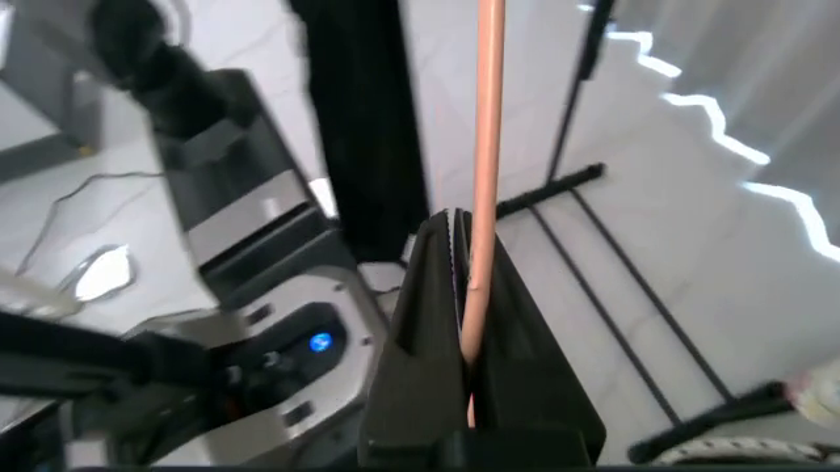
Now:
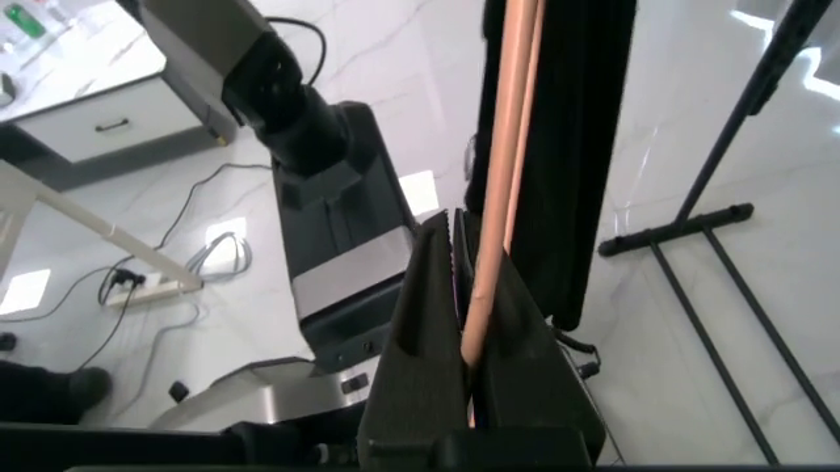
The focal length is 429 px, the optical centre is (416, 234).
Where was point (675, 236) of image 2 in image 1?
[547, 196]
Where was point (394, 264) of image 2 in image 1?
[285, 203]
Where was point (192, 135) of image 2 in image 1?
[47, 146]
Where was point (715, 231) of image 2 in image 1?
[579, 188]
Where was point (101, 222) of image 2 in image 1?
out of view
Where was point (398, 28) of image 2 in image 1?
[274, 26]
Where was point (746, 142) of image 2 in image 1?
[591, 110]
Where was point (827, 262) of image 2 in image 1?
[662, 204]
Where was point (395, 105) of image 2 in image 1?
[279, 101]
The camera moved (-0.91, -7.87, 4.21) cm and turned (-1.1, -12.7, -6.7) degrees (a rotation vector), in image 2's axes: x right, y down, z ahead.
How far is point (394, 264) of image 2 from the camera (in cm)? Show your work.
Match in image 1: (285, 203)
Lens distortion: small
Corrected for the turn = (285, 203) rotated by (1.1, 12.7, 6.7) degrees = (388, 187)
Shift in y = 187 - 264 = -77 px
Pixels from centre = 187 - 234 = -47 px
Depth = (focal length * move down - pixels from centre * move ahead) / shift = (429 * (-7.87) - (-47) * 4.21) / (-77) = (-3376.23 - (-197.87)) / (-77) = -3178.36 / (-77) = 41.3 cm
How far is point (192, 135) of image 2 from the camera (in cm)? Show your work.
Match in image 1: (47, 146)
Lens distortion: small
Corrected for the turn = (47, 146) rotated by (1.1, 12.7, 6.7) degrees = (197, 119)
Shift in y = 119 - 135 = -16 px
Pixels from centre = 119 - 234 = -115 px
Depth = (focal length * move down - pixels from centre * move ahead) / shift = (429 * (-7.87) - (-115) * 4.21) / (-16) = (-3376.23 - (-484.15)) / (-16) = -2892.08 / (-16) = 180.8 cm
